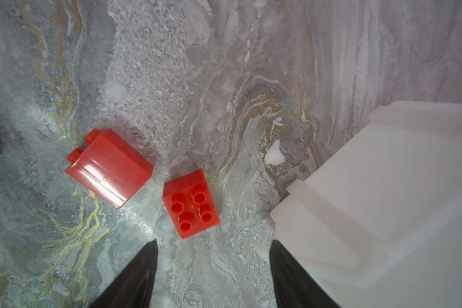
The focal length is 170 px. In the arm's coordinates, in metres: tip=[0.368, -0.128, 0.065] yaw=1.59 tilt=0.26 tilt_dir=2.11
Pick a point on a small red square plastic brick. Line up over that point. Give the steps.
Small red square plastic brick: pixel (190, 204)
Going straight down, the gripper lands at: (202, 213)
Gap right in the image ~ -0.008 m
Gap up in the image ~ 0.005 m
Image right, in the arm's axes = (cos(yaw), sin(yaw)) = (cos(1.59), sin(1.59)) = (-0.019, 1.000)
Image up, in the arm's axes = (-sin(yaw), cos(yaw)) = (-1.000, -0.019)
Move = gap right * image right + gap up * image up = -0.008 * (-0.019, 1.000) + 0.005 * (-1.000, -0.019) = (-0.005, -0.008) m
Target = tip + move = (0.368, -0.128) + (-0.005, -0.008) = (0.363, -0.136) m
Length of the move = sqrt((-0.005)**2 + (-0.008)**2) = 0.009 m
Already lined up (within 0.02 m)? 0.009 < 0.02, so yes
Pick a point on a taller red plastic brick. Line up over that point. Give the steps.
Taller red plastic brick: pixel (109, 168)
Going straight down, the gripper lands at: (202, 213)
Gap right in the image ~ -0.056 m
Gap up in the image ~ 0.033 m
Image right, in the arm's axes = (cos(yaw), sin(yaw)) = (cos(1.59), sin(1.59)) = (-0.019, 1.000)
Image up, in the arm's axes = (-sin(yaw), cos(yaw)) = (-1.000, -0.019)
Move = gap right * image right + gap up * image up = -0.056 * (-0.019, 1.000) + 0.033 * (-1.000, -0.019) = (-0.032, -0.057) m
Target = tip + move = (0.368, -0.128) + (-0.032, -0.057) = (0.336, -0.185) m
Length of the move = sqrt((-0.032)**2 + (-0.057)**2) = 0.065 m
Already lined up (within 0.02 m)? 0.065 >= 0.02, so no
